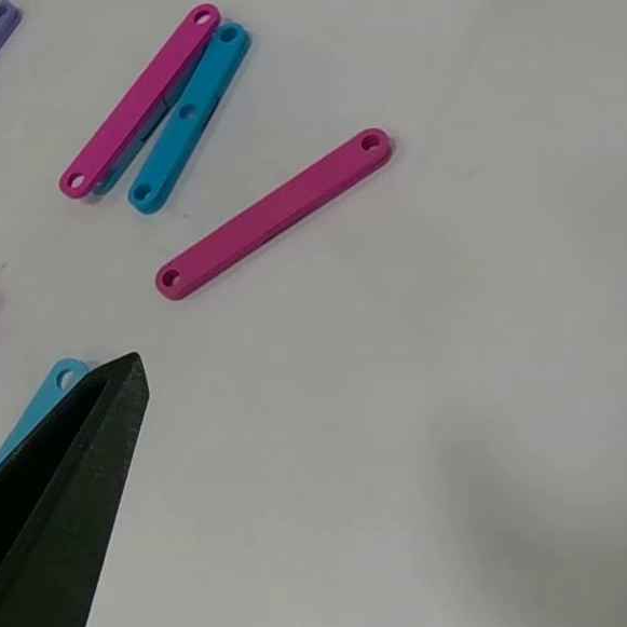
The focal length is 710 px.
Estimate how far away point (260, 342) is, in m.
0.312
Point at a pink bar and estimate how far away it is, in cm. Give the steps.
Position in the image: (358, 158)
Endpoints: (159, 290), (388, 138)
Size in pixels = √((388 − 159)² + (290 − 138)²) = 275 px
Real size ≈ 12.7 cm
Depth = focal length × real size / size in pixels = 710 × 12.7 / 275 = 32.8 cm
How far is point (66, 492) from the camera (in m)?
0.091
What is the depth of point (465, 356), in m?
0.286
